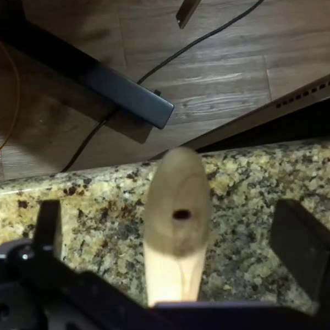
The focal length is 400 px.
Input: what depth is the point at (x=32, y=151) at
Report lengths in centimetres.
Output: Around 111.6 centimeters
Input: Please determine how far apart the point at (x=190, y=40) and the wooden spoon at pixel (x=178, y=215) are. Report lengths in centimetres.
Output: Around 120.7 centimeters
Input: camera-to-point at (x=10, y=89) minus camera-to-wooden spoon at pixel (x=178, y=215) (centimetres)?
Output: Around 98.2 centimeters
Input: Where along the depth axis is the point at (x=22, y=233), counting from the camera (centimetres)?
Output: Around 28.1 centimeters
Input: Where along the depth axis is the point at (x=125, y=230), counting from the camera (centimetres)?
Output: Around 30.2 centimeters
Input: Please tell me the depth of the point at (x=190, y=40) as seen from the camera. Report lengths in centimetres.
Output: Around 127.1 centimeters
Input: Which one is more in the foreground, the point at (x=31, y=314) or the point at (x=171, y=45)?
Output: The point at (x=31, y=314)
